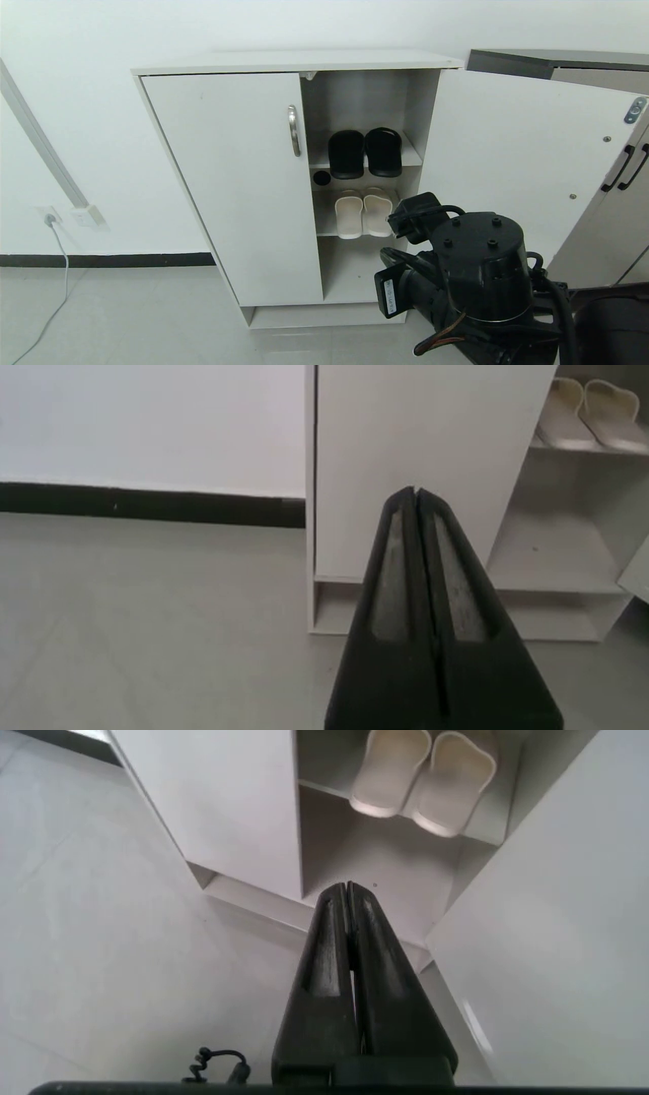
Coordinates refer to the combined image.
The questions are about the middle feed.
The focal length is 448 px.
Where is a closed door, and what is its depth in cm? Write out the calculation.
Location: (437, 408)
Edges: (315, 418), (532, 430)
Span in the image = √((532 - 315)² + (430 - 418)²) = 217 px
Real span ≈ 21.4 cm
Depth = focal length · real span / span in the image = 448 · 21.4 / 217 = 44.2 cm
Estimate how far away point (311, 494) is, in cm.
47.1
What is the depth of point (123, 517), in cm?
78.4
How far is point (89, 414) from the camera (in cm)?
67.6
